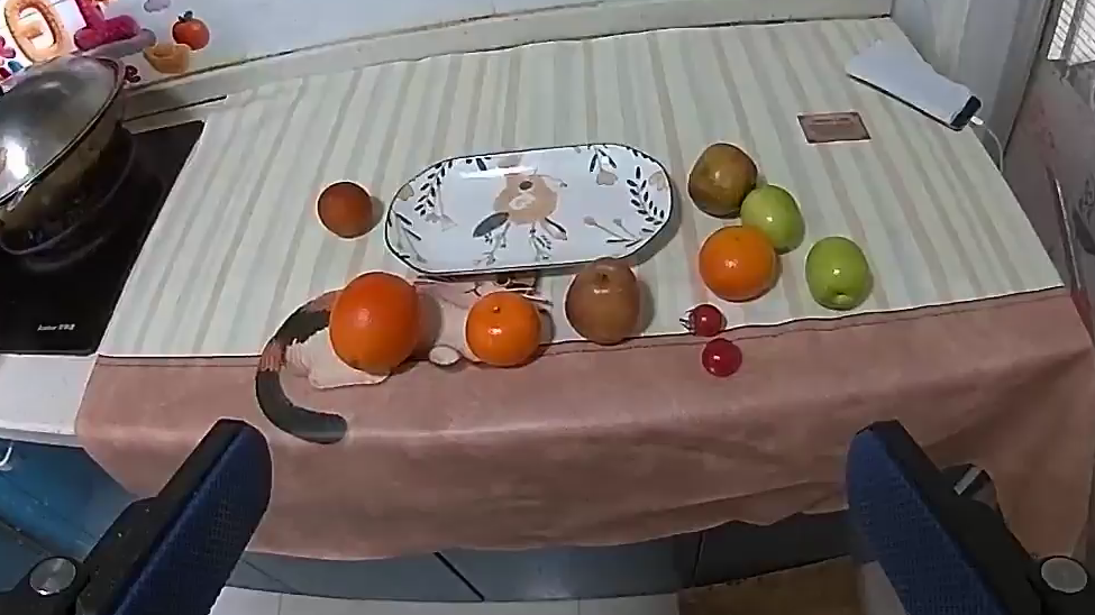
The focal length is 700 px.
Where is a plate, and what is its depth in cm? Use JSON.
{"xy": [577, 201], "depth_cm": 67.7}
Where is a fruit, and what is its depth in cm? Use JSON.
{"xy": [372, 333], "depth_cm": 54.4}
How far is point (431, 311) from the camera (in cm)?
61.2
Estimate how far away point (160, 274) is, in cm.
69.8
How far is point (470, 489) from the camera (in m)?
0.573
